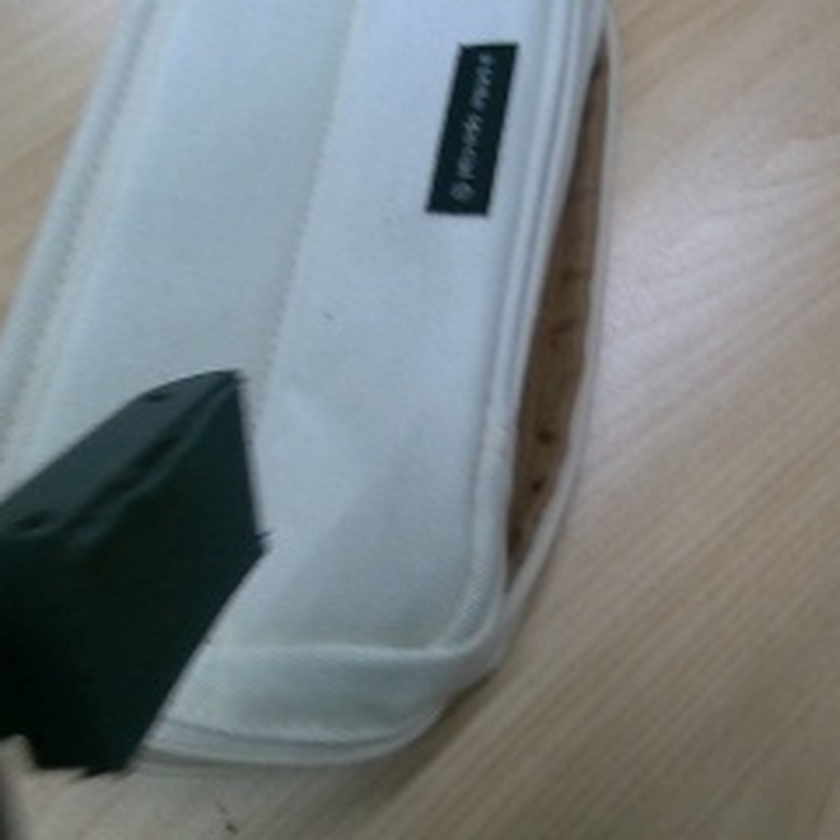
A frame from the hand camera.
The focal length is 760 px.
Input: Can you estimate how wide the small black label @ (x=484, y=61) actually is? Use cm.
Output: approximately 1.5 cm
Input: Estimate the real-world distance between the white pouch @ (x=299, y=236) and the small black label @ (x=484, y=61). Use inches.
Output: approximately 2.7 in
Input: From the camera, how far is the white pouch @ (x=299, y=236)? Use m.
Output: approximately 0.189 m
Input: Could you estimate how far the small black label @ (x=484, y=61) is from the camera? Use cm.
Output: approximately 20.4 cm
